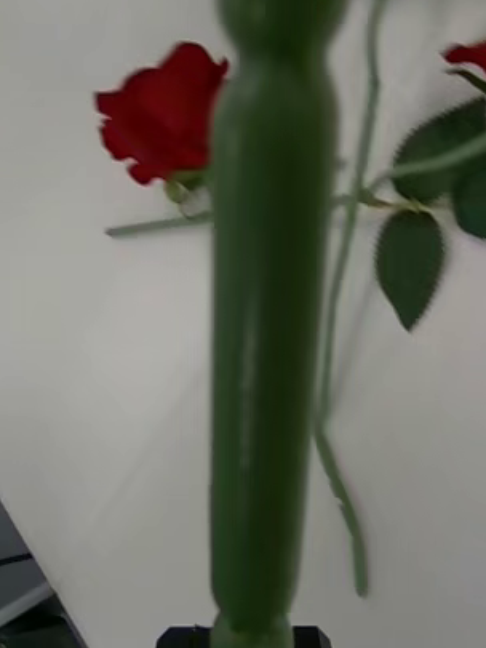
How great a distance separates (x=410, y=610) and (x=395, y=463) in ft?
0.238

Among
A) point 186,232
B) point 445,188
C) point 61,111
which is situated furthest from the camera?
point 61,111

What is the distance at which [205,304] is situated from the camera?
1.265 feet

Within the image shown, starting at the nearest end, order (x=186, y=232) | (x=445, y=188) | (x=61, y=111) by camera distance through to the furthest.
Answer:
(x=445, y=188)
(x=186, y=232)
(x=61, y=111)

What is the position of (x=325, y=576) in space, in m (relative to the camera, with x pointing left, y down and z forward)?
(-0.044, 0.136, 0.335)

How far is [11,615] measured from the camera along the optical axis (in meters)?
0.664

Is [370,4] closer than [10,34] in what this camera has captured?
Yes

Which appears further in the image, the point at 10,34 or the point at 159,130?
the point at 10,34

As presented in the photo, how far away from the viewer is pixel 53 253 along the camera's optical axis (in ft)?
1.543

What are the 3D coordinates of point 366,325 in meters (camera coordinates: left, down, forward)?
(-0.064, 0.001, 0.325)

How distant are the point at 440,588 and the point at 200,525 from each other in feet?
0.482

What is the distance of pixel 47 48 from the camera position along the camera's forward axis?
0.480 metres

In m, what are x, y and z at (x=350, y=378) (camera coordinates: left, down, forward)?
(-0.056, 0.028, 0.329)

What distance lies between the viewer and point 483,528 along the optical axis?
28.9 cm

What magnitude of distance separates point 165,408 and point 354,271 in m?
0.153

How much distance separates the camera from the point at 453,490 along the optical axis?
0.298 meters

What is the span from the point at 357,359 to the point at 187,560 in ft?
0.562

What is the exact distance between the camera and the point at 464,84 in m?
0.299

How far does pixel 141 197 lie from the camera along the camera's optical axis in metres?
0.419

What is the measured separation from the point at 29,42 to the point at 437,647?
1.634 ft

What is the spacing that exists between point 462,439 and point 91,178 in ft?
0.997

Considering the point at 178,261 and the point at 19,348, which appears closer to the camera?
the point at 178,261

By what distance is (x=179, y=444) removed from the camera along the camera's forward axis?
0.395 meters
